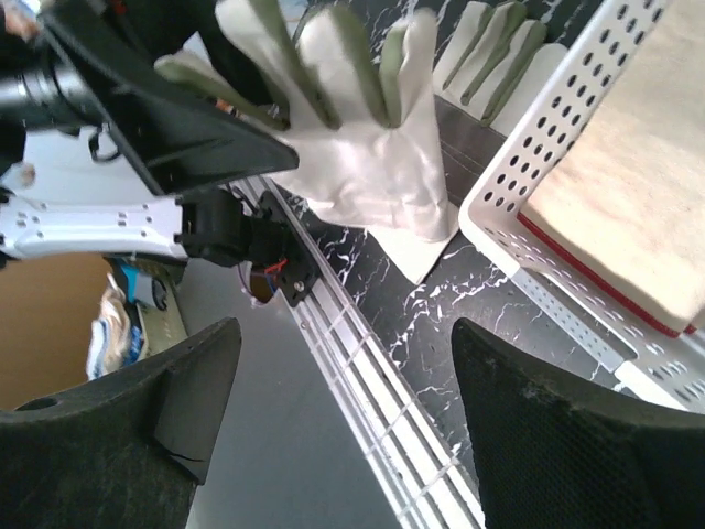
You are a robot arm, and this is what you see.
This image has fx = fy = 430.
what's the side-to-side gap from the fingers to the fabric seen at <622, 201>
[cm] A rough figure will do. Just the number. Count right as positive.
18
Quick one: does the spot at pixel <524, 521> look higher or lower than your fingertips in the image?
lower
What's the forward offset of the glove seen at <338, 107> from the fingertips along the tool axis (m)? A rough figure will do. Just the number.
0.13
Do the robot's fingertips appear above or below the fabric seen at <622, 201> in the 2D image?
below
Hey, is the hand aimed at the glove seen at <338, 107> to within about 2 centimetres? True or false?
true
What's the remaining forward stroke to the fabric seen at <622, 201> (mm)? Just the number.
131
